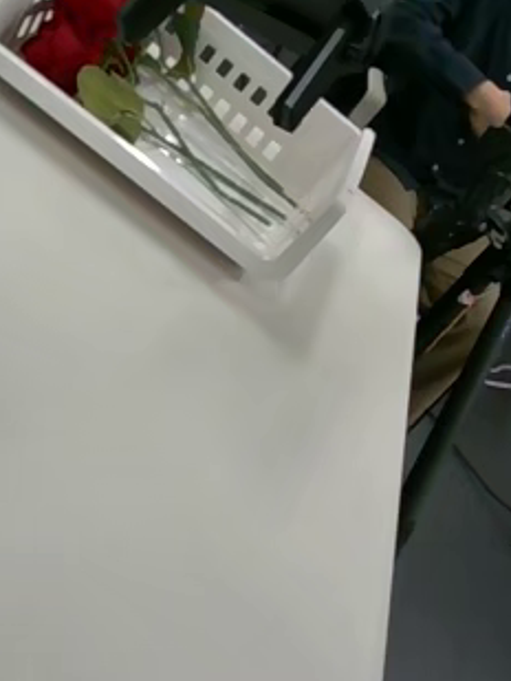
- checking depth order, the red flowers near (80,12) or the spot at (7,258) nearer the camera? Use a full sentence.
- Measured from the camera, the closer of the red flowers near (80,12) and the spot at (7,258) is the spot at (7,258).
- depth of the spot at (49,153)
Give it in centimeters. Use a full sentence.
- The spot at (49,153) is at a depth of 75.1 centimeters.
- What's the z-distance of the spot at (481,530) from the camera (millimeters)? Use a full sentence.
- The depth of the spot at (481,530) is 2251 millimeters.
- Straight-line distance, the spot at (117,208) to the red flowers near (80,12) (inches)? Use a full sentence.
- The actual distance between the spot at (117,208) and the red flowers near (80,12) is close to 7.5 inches.
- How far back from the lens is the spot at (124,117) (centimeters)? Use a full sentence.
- The depth of the spot at (124,117) is 81.7 centimeters.
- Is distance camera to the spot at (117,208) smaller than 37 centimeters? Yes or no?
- No
